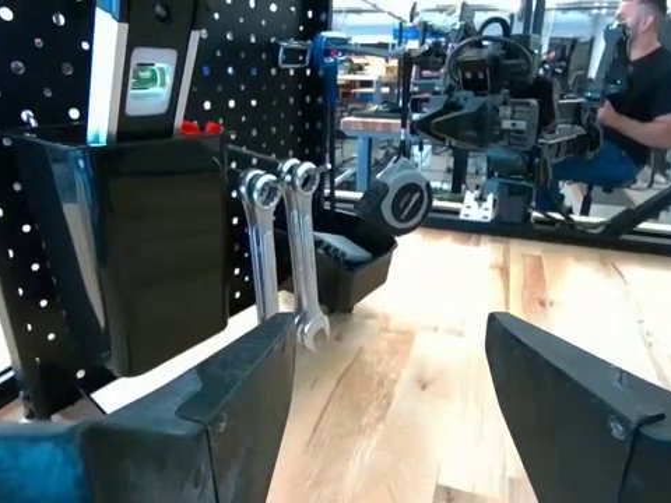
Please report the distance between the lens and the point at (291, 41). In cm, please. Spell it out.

forty-one centimetres

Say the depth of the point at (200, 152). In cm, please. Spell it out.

twenty-five centimetres

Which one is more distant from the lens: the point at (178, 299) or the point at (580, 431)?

the point at (178, 299)

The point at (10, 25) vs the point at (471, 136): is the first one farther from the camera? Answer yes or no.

no

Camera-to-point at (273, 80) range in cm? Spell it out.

forty-one centimetres

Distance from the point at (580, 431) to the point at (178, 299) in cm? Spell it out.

twenty-four centimetres

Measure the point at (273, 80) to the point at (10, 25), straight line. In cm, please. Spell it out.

twenty centimetres

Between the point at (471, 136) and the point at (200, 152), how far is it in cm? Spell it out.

thirty-nine centimetres

